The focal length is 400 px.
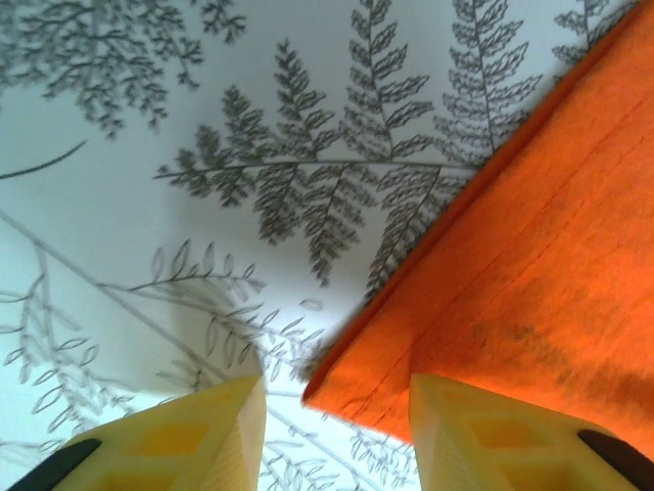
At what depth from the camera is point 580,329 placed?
9.6cm

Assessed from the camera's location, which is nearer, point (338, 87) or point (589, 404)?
point (338, 87)

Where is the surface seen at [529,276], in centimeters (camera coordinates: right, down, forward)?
(4.5, 0.7, 9.0)

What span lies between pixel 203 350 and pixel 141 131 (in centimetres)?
4.9

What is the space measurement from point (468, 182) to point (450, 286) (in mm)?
24

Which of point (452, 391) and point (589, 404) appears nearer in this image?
point (452, 391)

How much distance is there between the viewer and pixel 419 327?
0.305 ft

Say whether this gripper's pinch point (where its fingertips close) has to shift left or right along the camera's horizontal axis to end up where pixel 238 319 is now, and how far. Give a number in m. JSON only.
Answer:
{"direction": "left", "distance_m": 0.022}

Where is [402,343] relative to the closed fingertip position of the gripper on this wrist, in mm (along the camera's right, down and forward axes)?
(15, -11, 1)

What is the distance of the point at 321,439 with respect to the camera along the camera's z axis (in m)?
0.10

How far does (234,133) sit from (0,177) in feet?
0.14

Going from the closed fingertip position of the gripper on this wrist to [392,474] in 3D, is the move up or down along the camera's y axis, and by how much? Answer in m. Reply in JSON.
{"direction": "down", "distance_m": 0.031}

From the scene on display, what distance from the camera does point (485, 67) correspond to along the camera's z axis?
73 mm

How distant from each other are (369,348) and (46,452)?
0.276ft

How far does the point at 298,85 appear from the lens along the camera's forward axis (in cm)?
7.1

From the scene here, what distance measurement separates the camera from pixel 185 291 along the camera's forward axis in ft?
0.28

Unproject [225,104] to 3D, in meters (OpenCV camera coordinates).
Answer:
(-0.019, -0.025, 0.071)

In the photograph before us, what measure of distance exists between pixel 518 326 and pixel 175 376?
0.269 ft

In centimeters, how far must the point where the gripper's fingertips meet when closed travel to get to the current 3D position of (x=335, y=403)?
0.8

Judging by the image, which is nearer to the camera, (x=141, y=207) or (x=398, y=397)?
(x=141, y=207)

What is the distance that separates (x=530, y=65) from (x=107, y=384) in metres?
0.11

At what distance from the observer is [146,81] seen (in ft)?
0.23

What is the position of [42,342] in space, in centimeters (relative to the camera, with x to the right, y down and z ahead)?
(-6.3, 2.1, 8.6)

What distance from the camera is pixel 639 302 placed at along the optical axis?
0.10 meters

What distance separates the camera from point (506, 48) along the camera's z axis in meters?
0.07
